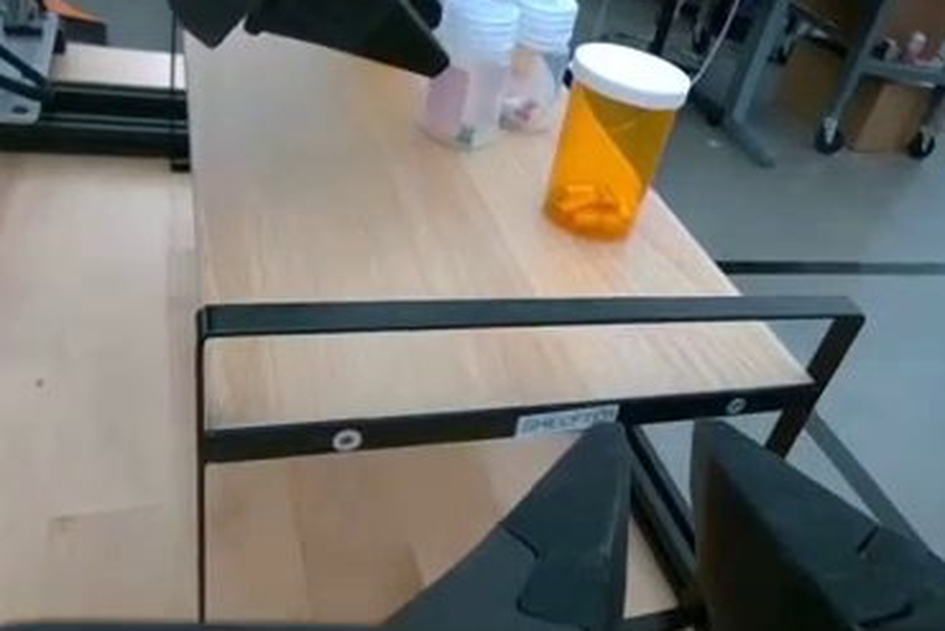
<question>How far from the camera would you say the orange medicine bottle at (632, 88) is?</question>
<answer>29.6cm</answer>
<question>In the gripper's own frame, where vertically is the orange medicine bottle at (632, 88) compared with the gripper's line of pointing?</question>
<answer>2.7cm up</answer>
